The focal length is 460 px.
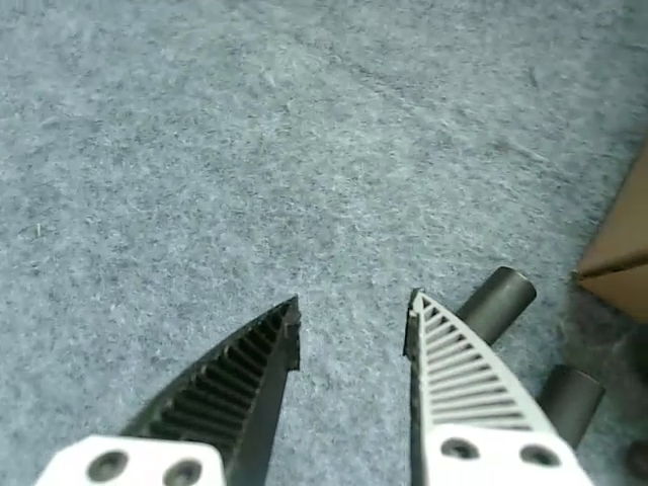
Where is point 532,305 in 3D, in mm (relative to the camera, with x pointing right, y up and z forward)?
(84, -25, 185)

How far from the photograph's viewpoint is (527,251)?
19.0cm

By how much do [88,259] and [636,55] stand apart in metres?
0.26

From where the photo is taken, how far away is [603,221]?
19.0 cm

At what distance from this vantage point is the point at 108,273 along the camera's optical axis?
19.2 cm

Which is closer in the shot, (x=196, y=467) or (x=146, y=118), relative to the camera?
(x=196, y=467)

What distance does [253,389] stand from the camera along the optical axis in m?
0.10

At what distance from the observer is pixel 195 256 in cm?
19.3

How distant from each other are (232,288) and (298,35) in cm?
12.4

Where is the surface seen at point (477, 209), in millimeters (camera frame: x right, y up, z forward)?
(66, 15, 195)

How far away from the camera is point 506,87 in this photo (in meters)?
0.21

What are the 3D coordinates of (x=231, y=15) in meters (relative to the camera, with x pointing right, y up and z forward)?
(-0.044, 0.110, 0.223)

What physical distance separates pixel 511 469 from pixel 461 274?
0.12 metres

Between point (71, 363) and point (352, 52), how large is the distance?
0.18 m

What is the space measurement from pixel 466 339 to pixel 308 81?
150 millimetres

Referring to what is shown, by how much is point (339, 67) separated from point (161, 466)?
0.614 ft

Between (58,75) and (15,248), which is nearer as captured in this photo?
(15,248)

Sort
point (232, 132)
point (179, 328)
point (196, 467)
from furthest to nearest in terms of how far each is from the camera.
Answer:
point (232, 132) → point (179, 328) → point (196, 467)

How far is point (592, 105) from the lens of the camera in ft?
0.68

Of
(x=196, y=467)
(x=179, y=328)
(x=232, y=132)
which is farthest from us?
(x=232, y=132)

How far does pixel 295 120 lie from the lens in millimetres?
208

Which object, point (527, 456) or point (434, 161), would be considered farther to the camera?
point (434, 161)

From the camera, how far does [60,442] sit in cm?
17.5
